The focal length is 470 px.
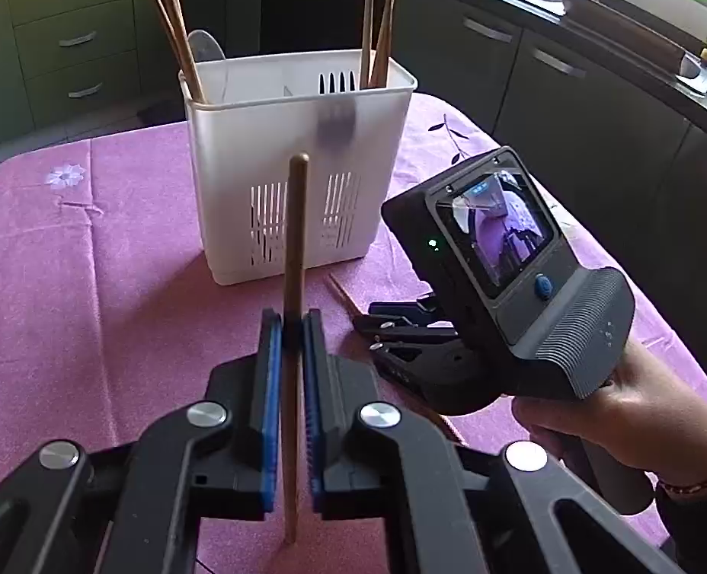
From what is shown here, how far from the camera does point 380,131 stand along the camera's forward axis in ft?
0.95

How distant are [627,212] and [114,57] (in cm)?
176.2

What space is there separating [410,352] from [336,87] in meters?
0.19

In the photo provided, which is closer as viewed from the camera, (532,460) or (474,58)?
(532,460)

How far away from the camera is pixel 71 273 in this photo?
33.0cm

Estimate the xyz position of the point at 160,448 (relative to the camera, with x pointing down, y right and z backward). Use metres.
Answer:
(0.028, -0.031, -0.072)

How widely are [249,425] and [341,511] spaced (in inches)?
0.91

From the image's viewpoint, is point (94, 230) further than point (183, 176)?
No

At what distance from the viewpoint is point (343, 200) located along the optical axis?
0.33 meters

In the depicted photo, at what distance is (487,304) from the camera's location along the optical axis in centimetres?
18.5

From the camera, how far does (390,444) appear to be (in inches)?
3.08

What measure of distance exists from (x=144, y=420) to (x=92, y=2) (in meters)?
1.65

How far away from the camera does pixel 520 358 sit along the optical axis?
179mm

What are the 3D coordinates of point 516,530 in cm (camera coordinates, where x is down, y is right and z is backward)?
(3.8, 2.6, -6.2)

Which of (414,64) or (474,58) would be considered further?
(414,64)

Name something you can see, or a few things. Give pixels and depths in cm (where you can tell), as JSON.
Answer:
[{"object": "brown chopstick", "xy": [292, 257]}, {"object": "white slotted utensil holder", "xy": [244, 148], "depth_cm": 25.5}]

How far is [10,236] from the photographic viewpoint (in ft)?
1.11

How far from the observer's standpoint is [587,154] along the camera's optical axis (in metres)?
0.86
